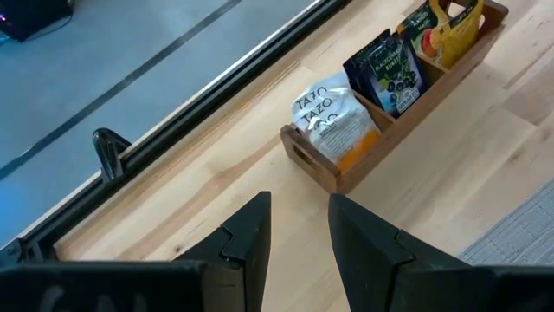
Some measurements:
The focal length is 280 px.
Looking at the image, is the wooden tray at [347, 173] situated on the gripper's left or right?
right
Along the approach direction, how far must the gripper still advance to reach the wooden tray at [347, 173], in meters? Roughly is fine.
0.14 meters
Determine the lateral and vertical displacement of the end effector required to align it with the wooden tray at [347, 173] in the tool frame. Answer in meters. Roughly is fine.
0.05 meters right / 0.04 meters down
